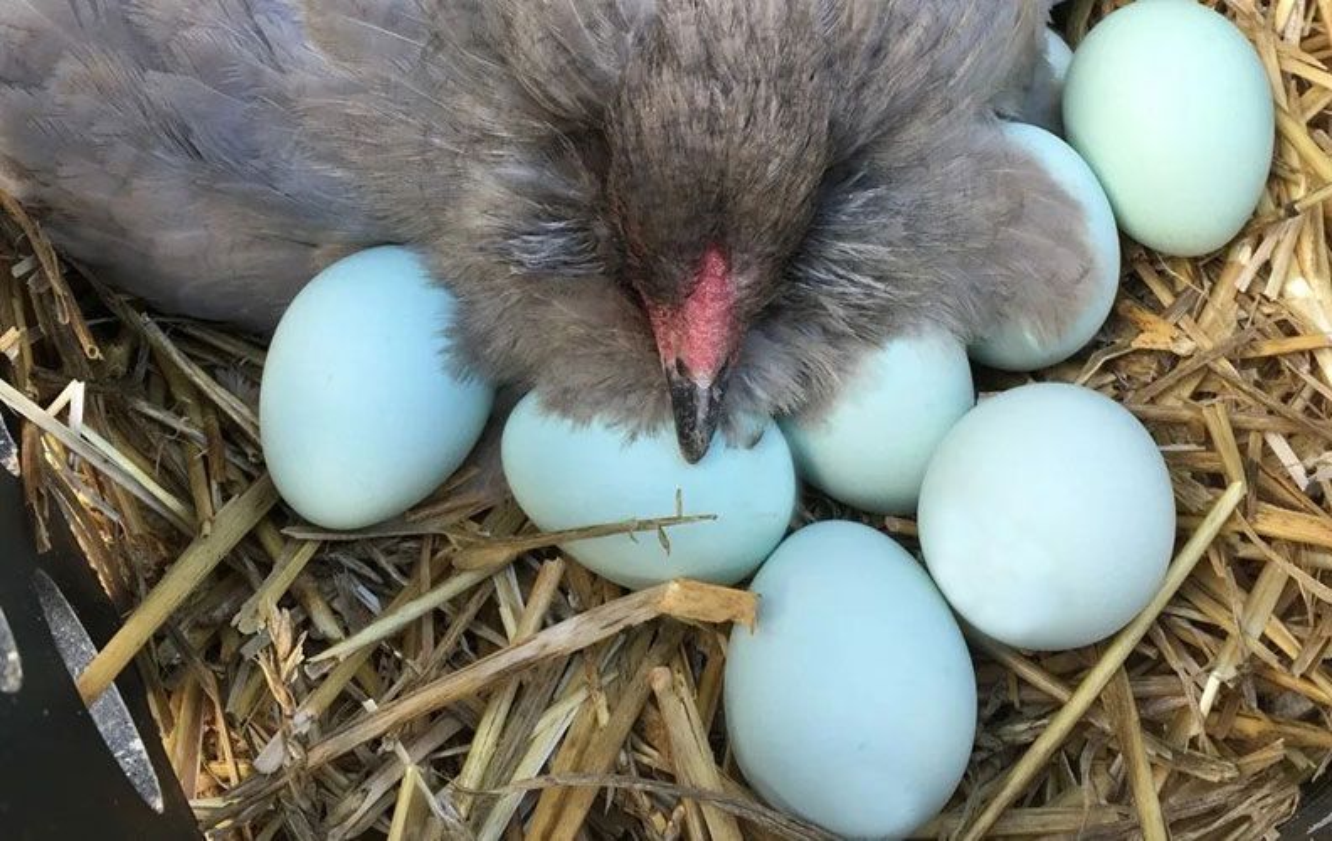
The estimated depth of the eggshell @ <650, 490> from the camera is 388 millimetres.
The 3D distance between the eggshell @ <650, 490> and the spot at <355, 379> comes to 59 millimetres.
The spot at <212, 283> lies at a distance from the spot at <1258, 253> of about 215 millimetres.
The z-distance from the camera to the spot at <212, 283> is 413 millimetres.
